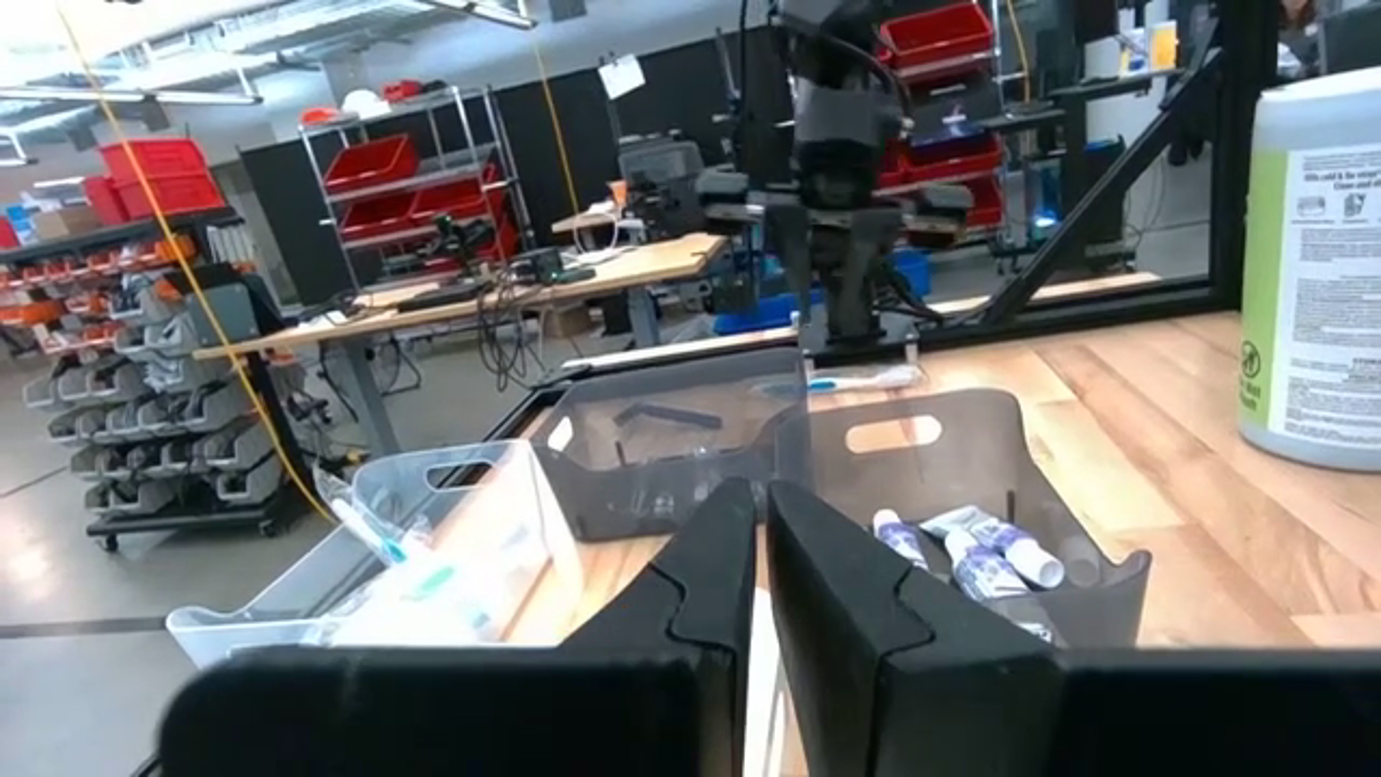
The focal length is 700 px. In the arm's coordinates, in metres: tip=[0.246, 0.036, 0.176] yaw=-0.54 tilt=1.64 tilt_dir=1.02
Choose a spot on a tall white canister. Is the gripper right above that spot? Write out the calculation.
Tall white canister: pixel (1310, 283)
Spot straight below the gripper: below the picture
Offset right in the picture ≈ 0.323 m
Offset up in the picture ≈ 0.286 m
Picture right, in the arm's axes = (cos(yaw), sin(yaw)) = (cos(-0.54), sin(-0.54)) = (0.858, -0.514)
Picture up, in the arm's axes = (-sin(yaw), cos(yaw)) = (0.514, 0.858)
Move = offset right · picture right + offset up · picture up = 0.323 · (0.858, -0.514) + 0.286 · (0.514, 0.858) = (0.424, 0.079) m
Goal = tip + move = (0.246, 0.036) + (0.424, 0.079) = (0.670, 0.115) m
Distance to move = √(0.424² + 0.079²) = 0.431 m
Lined up (within 0.02 m)? 0.431 ≥ 0.02, so no
